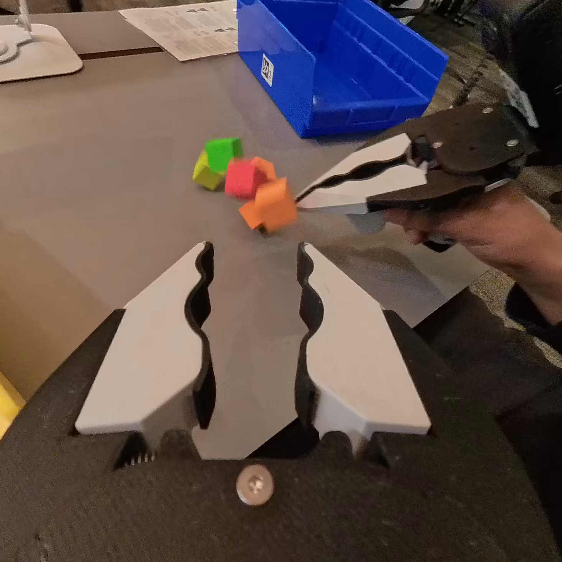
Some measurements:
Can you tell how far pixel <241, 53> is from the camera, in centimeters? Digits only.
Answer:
53.3
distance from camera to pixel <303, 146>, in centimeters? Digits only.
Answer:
43.1
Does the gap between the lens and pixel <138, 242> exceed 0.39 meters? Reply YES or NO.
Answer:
NO.
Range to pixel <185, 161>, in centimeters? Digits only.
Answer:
36.7
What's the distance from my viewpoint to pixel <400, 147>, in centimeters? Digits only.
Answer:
24.5
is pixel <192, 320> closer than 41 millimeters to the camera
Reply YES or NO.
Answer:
NO.
